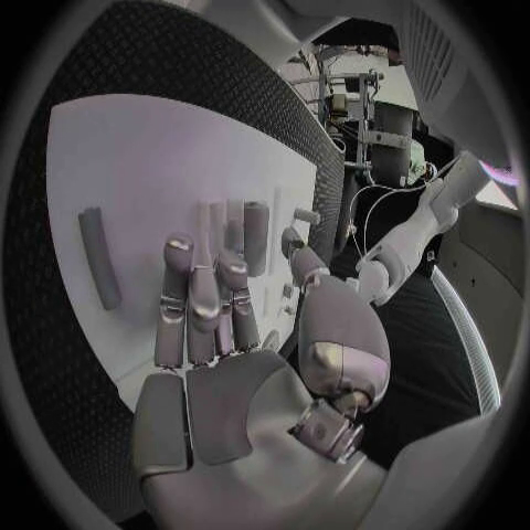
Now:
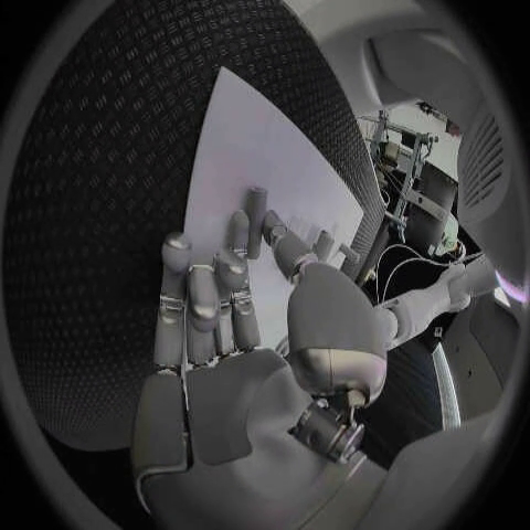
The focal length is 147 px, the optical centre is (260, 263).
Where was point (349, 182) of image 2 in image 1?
[282, 137]
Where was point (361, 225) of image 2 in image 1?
[319, 182]
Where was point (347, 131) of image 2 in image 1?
[257, 79]
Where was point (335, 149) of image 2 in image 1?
[243, 103]
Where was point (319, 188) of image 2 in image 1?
[232, 155]
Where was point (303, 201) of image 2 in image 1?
[209, 181]
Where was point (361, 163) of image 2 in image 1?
[294, 112]
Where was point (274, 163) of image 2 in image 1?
[144, 157]
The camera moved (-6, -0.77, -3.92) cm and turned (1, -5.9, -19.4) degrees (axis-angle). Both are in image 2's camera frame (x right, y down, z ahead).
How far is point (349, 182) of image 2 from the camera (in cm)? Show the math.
Same point in image 1: (282, 137)
Lens distortion: too large to triangulate
Depth ~ 21.7 cm
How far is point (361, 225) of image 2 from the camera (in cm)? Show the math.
Same point in image 1: (319, 182)
Lens distortion: too large to triangulate
Depth ~ 36.0 cm
